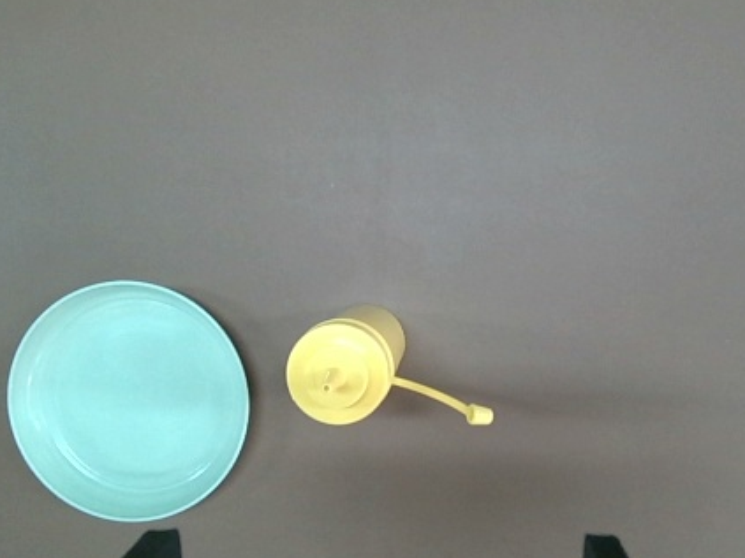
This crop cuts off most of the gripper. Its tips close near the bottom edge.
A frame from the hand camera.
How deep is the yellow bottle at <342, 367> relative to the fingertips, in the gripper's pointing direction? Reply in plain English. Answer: Measured along the approach axis, the fingertips are short of the yellow bottle at <342, 367> by 23.7cm.
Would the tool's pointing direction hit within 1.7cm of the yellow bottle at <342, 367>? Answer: no
